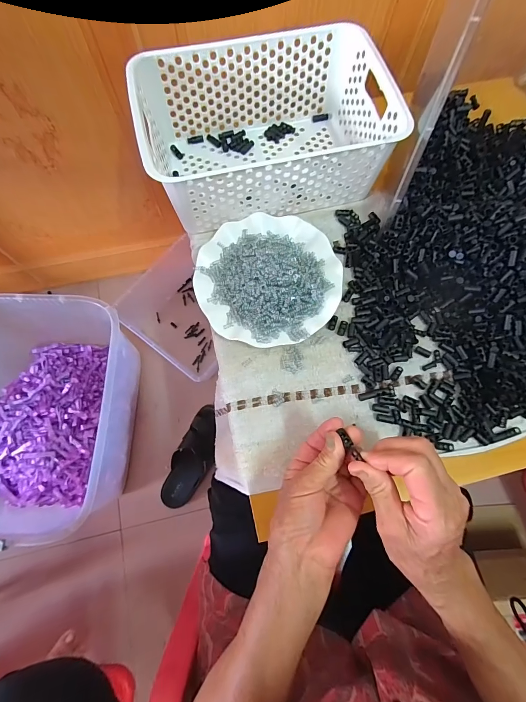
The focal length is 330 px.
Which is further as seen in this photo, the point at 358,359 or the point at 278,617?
the point at 358,359

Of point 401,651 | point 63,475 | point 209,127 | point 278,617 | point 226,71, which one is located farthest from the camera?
point 63,475

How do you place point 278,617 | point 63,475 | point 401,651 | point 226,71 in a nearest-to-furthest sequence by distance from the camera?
point 278,617 < point 401,651 < point 226,71 < point 63,475

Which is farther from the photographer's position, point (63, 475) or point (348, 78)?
point (63, 475)

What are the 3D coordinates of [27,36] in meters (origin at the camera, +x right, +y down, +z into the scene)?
(-0.313, -0.417, 0.435)

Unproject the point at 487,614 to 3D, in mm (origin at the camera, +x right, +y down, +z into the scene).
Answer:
(184, 216, 269)

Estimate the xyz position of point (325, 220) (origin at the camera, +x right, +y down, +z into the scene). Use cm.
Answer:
(8.9, -18.7, 46.7)

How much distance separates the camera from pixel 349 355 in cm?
40.9

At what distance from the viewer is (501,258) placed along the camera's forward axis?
0.39 metres

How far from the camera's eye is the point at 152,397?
887 mm

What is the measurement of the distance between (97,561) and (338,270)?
0.84 metres

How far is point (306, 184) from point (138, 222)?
1.790 feet

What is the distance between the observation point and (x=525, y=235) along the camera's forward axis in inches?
15.15

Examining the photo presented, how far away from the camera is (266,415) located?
0.39 metres

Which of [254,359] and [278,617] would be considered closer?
[278,617]

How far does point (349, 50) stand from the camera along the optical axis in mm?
437

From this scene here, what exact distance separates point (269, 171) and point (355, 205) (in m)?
0.16

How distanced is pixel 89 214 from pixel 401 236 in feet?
2.30

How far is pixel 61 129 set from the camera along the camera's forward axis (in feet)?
1.82

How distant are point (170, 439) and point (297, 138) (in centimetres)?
72.0

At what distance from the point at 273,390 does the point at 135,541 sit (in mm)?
644

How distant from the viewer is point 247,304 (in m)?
0.40

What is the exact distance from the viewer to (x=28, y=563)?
81.7cm
